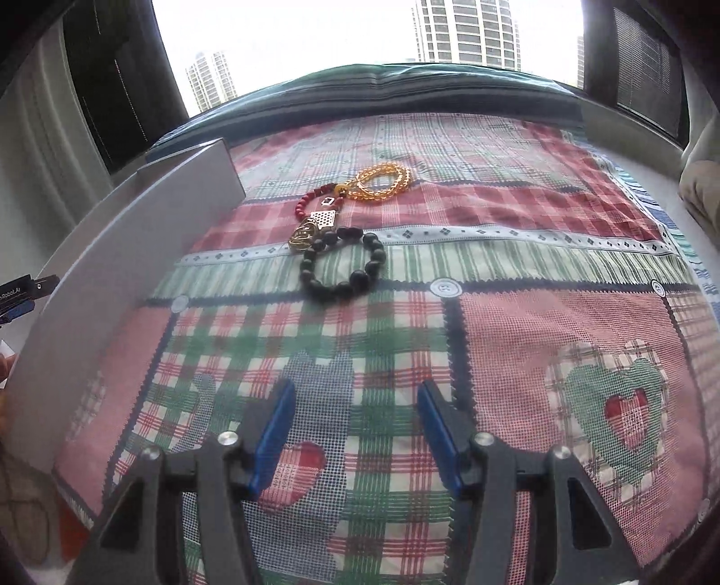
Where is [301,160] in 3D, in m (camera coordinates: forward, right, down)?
(0.407, -0.089, -0.248)

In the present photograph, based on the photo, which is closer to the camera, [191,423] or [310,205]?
[191,423]

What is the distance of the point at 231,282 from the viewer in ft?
0.80

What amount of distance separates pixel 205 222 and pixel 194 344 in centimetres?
18.9

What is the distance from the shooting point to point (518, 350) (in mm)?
151

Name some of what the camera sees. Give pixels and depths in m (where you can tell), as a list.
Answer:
- amber bead bracelet (383, 182)
- black bead bracelet (344, 268)
- red bead bracelet (311, 203)
- gold pendant (311, 232): 0.252 m

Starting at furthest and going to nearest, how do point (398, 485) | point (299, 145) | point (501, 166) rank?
point (299, 145) > point (501, 166) > point (398, 485)

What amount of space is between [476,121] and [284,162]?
1.302 feet

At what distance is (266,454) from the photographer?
2.98 inches

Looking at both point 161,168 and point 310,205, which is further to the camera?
point 161,168

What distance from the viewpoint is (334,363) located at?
0.560 feet

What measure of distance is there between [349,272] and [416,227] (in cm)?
7.8

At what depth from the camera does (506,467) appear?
6.0cm

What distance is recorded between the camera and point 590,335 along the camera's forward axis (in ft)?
0.47

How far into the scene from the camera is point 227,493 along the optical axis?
53 mm

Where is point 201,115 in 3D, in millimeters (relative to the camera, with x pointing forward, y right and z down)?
(571, -453, -576)

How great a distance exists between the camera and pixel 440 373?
0.496ft

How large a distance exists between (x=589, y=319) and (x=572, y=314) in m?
0.02
